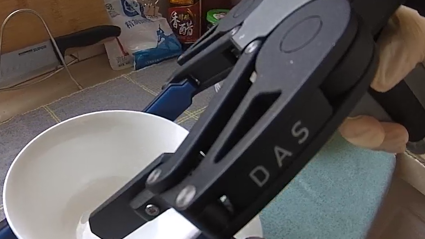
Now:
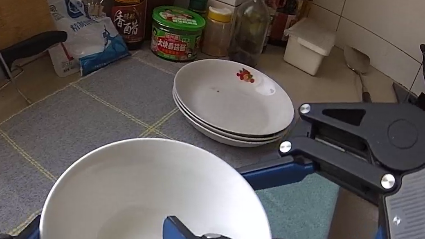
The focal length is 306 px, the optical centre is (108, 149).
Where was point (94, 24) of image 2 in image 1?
[149, 23]
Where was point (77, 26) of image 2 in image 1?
[132, 23]
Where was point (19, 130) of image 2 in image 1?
[65, 109]
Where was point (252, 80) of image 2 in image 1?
hidden
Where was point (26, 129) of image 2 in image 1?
[72, 109]
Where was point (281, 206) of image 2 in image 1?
[317, 197]
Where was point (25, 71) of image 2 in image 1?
[83, 65]
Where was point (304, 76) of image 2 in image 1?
hidden
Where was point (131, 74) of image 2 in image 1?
hidden
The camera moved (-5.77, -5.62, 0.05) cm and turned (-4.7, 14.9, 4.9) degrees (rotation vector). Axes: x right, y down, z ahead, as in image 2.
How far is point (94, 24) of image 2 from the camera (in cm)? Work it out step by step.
Match in image 1: (149, 23)
Lens distortion: too large to triangulate
Depth ~ 50.7 cm
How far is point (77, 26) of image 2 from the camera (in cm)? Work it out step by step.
Match in image 1: (132, 23)
Lens distortion: too large to triangulate
Depth ~ 48.8 cm
